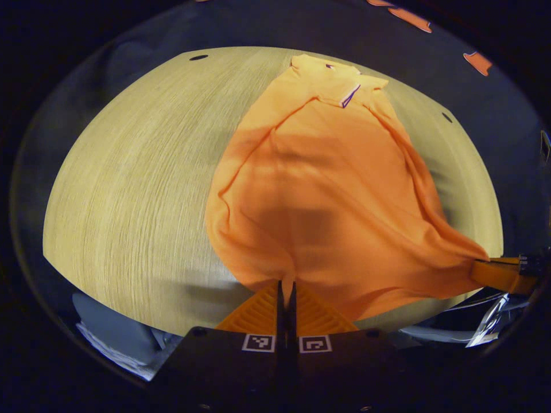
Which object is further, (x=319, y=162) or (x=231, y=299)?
(x=319, y=162)

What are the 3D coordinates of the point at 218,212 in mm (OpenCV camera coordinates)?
(-54, 6, 169)

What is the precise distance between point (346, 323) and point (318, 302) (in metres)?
0.03

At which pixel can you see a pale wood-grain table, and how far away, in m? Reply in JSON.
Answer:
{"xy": [138, 189], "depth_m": 0.174}

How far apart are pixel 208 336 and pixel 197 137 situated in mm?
232

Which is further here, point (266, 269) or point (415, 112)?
point (415, 112)

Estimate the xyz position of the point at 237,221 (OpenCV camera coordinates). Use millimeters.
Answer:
(-35, 15, 168)

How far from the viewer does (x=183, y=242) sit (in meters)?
0.16

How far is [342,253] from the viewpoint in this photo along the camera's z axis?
0.16 meters

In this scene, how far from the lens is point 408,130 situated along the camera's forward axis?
0.852 ft

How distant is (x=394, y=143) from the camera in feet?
0.75

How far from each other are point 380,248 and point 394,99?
422mm

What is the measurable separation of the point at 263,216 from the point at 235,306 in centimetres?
10.2

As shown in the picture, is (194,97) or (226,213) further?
(194,97)

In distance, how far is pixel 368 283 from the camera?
0.15 m

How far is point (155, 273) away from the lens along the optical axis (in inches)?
5.74

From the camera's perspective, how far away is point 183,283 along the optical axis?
0.481 ft

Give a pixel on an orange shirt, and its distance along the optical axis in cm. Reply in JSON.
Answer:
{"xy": [322, 195], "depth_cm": 18.4}

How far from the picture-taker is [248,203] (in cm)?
17.7
